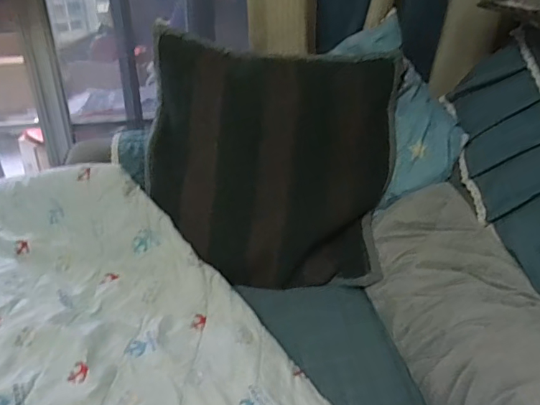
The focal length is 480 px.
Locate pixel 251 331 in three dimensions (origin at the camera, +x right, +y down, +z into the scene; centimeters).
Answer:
(-2.7, 18.7, 69.1)

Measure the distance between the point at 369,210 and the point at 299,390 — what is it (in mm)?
349

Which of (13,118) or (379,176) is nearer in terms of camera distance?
(379,176)

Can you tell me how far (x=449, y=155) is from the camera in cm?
83.2

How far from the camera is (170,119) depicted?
812 millimetres

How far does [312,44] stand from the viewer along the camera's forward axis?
0.941 metres

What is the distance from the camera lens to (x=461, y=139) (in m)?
0.827

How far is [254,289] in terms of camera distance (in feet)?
2.590

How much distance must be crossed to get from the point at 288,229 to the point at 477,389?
1.208 ft

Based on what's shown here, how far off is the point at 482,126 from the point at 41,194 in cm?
76.4

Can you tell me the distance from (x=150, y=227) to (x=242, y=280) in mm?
175

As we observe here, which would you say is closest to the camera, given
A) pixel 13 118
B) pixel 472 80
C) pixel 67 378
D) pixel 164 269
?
pixel 67 378

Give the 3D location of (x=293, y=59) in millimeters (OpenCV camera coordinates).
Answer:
(38, -235, 784)

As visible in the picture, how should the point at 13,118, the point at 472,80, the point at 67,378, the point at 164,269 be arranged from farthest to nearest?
the point at 13,118
the point at 472,80
the point at 164,269
the point at 67,378

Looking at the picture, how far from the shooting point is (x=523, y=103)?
755 mm

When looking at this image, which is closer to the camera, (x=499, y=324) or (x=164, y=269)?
(x=499, y=324)

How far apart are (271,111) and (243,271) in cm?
26.8

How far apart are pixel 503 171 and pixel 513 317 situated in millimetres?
242

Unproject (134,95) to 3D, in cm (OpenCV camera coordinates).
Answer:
(-33.6, -26.6, 117.8)

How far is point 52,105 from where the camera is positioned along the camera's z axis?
113.5 centimetres

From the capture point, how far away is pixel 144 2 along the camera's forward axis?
1232mm

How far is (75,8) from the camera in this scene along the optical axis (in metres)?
1.913

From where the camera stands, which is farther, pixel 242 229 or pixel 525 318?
pixel 242 229
